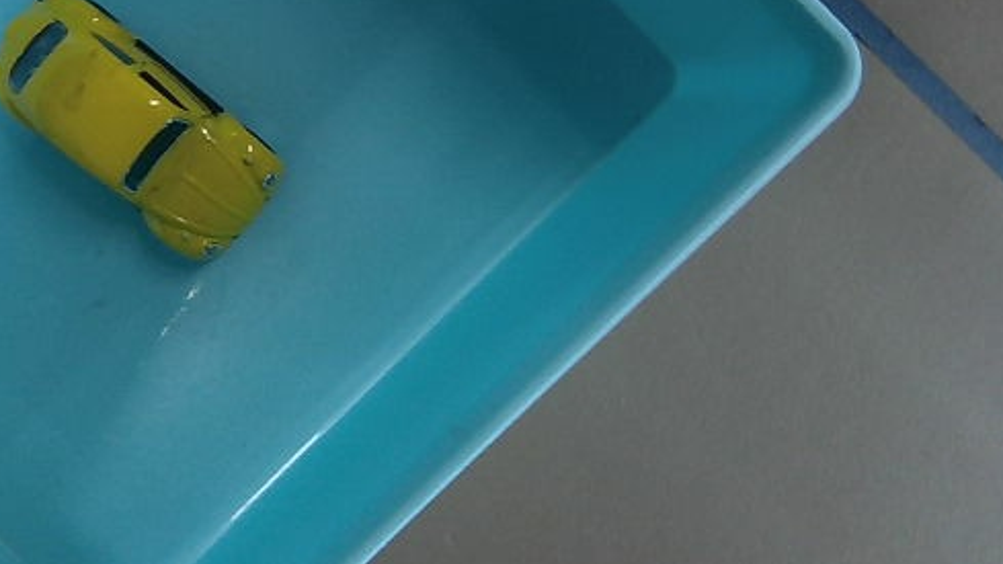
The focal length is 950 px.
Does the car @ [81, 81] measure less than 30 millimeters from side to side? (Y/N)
N
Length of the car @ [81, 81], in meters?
I'd put the car @ [81, 81] at 0.108 meters.
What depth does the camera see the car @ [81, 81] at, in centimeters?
I'd estimate 30.8 centimeters.
